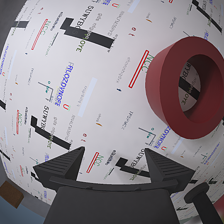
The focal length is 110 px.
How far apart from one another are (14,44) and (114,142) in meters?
0.249

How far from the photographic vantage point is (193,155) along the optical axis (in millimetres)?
164

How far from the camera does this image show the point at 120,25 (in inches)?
4.41

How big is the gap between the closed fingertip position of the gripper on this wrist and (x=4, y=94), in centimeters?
23.4

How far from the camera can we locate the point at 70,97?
140 mm

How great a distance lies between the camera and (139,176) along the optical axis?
0.177 meters

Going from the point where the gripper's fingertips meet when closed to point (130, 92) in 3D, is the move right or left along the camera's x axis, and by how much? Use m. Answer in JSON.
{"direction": "right", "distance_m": 0.020}

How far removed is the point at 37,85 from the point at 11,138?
0.507 feet

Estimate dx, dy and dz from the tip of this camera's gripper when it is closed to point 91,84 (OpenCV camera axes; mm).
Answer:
(-29, -81, 7)

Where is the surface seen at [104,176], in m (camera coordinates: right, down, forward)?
(-0.014, 0.120, 0.179)

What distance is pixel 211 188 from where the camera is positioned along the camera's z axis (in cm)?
21.5

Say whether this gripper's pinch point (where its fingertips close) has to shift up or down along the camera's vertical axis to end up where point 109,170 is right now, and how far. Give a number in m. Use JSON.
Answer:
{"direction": "down", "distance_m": 0.056}

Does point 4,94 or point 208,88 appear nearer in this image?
point 208,88

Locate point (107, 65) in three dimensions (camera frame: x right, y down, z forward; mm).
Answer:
(-6, -57, 128)

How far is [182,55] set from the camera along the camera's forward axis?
0.254 feet

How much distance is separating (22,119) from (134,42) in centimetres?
21.9

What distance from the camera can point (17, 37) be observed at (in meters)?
0.111

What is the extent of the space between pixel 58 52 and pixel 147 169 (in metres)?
0.236

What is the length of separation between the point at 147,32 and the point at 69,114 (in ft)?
0.513

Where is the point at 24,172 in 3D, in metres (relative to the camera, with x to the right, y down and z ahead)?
(-0.236, 0.162, 0.197)

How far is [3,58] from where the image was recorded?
4.76 inches

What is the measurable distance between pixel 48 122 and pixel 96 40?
5.47 inches

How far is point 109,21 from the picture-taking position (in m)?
0.110
